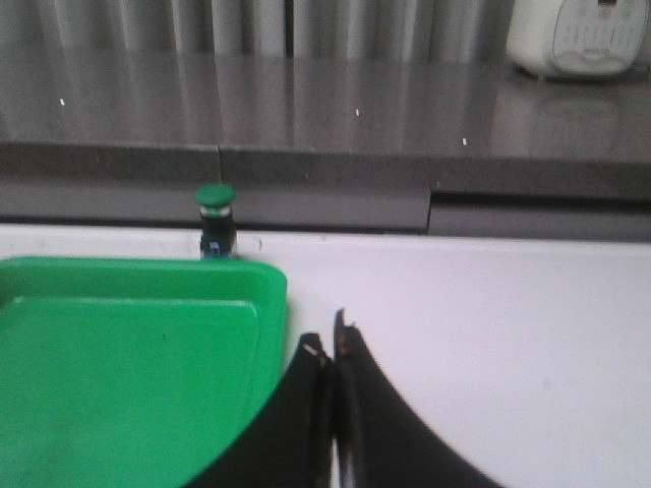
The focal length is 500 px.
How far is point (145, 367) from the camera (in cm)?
35.9
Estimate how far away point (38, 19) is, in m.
1.097
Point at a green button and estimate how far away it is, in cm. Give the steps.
Location: (211, 195)
Edge pixels: (195, 195), (235, 195)
Span in the image = 235 − 195 = 40 px
True span ≈ 3.5 cm
Depth = focal length × true span / span in the image = 500 × 3.5 / 40 = 43.8 cm
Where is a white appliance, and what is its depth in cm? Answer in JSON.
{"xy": [559, 38], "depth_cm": 83.8}
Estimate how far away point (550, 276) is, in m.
0.492
